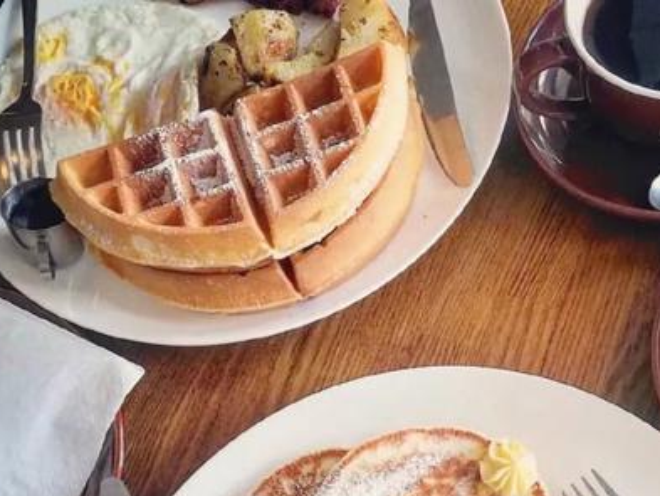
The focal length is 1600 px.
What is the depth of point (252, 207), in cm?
70.7
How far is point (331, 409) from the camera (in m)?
0.67
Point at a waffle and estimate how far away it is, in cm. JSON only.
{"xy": [244, 170], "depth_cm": 71.8}
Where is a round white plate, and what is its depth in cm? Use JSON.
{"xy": [565, 448], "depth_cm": 65.7}
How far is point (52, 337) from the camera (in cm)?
70.5
